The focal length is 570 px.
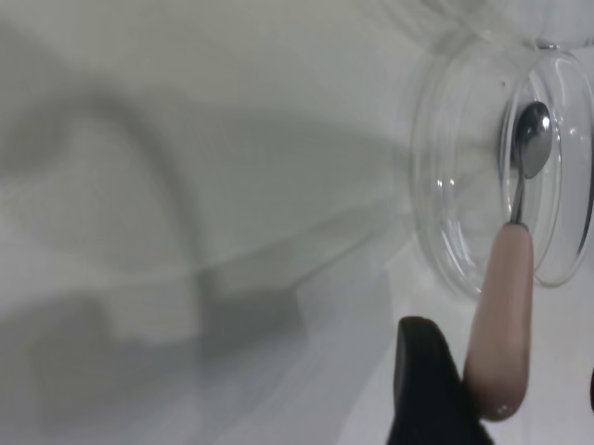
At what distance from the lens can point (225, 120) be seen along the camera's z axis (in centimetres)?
12.0

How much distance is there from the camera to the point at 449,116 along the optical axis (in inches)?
7.03

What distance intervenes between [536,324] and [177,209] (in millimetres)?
177

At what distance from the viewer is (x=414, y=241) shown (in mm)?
171

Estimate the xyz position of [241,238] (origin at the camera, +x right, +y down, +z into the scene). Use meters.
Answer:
(-0.014, 0.002, 0.125)

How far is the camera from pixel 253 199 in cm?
12.7

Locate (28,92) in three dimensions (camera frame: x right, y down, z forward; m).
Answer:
(-0.044, -0.022, 0.093)

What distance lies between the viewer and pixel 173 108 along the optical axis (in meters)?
0.111

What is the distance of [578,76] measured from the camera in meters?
0.247

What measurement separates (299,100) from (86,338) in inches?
2.78

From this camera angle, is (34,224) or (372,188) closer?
(34,224)

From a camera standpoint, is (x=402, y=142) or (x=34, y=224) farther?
(x=402, y=142)

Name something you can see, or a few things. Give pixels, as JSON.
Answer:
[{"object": "pink handle", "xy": [501, 324]}]

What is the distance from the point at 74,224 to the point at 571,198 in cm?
21.8

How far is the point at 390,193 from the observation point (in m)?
0.161

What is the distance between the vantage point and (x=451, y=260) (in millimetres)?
186

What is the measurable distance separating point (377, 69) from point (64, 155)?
0.088 meters

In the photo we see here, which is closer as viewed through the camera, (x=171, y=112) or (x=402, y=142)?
(x=171, y=112)
